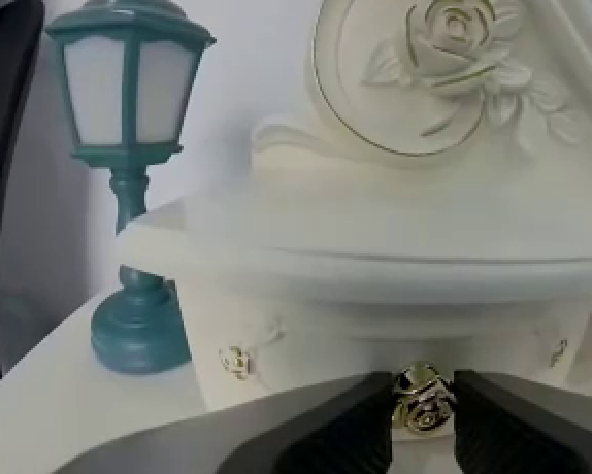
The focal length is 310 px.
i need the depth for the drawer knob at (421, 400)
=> That's 9.4cm.
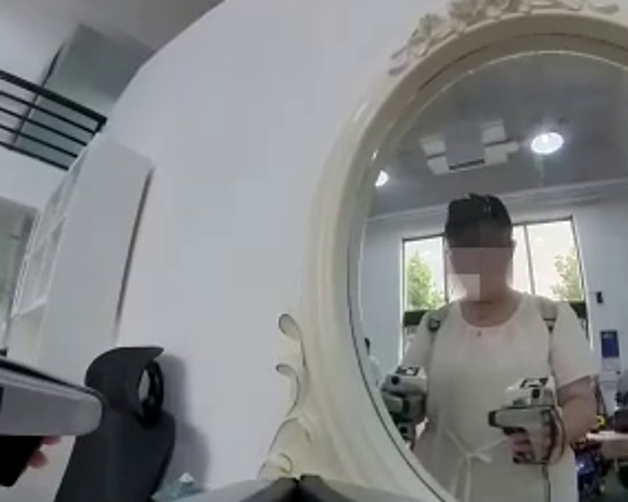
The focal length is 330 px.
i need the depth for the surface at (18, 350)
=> That's 117.8cm.
